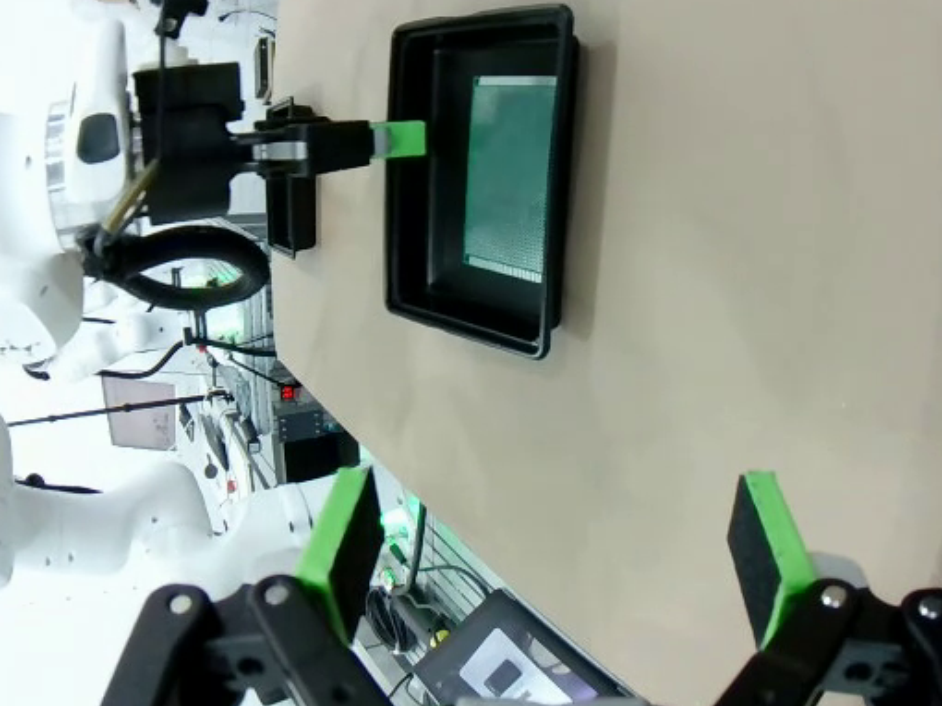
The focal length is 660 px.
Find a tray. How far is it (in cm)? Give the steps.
Location: (475, 222)
Opposite edges: (468, 337), (487, 14)
Size in the image = √((487 - 468)² + (337 - 14)²) = 324 px
Physical size ≈ 19.6 cm
Distance from the camera = focal length · physical size / size in the image = 660 · 19.6 / 324 = 39.9 cm
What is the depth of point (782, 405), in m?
0.265
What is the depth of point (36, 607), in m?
2.579
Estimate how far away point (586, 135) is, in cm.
35.1
